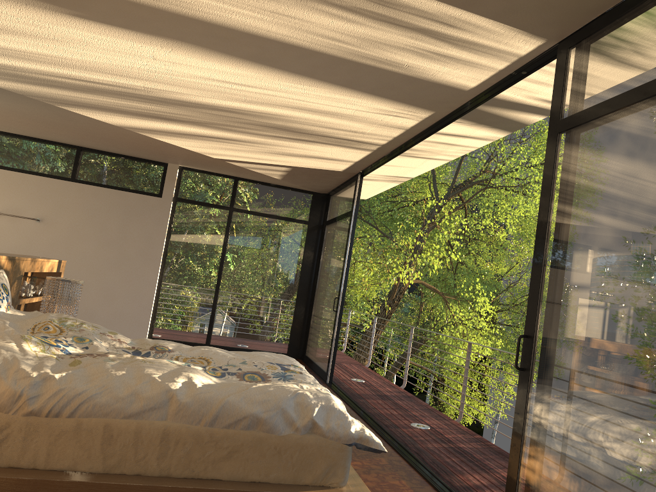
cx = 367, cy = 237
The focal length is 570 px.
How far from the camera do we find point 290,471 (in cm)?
230

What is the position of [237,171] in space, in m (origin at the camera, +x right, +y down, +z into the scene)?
(-1.64, -0.83, 7.13)

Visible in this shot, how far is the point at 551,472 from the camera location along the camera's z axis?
7.75 ft

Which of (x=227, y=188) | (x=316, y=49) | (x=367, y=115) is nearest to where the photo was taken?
(x=316, y=49)

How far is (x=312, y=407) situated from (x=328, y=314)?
184 inches

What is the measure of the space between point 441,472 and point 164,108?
10.3 ft

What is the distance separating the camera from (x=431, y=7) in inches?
98.0

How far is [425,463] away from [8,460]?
2.57 m

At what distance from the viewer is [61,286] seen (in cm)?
427

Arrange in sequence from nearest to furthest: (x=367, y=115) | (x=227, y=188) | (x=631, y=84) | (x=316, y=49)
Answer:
(x=631, y=84) → (x=316, y=49) → (x=367, y=115) → (x=227, y=188)

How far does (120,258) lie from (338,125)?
4.55 metres

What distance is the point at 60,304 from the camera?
14.0 feet

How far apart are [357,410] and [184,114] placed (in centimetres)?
298

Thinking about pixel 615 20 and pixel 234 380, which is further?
pixel 234 380

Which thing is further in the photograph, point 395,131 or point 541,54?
point 395,131

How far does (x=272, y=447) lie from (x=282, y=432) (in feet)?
0.23

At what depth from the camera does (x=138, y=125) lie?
14.9ft

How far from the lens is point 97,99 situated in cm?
383

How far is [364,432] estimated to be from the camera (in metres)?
2.42

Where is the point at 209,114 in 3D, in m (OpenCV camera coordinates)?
(-1.18, -0.91, 4.22)

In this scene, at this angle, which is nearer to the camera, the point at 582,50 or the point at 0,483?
the point at 0,483

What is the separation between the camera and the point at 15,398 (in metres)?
2.07

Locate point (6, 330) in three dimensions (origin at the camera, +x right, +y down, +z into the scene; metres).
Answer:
(-1.78, 0.46, 2.80)
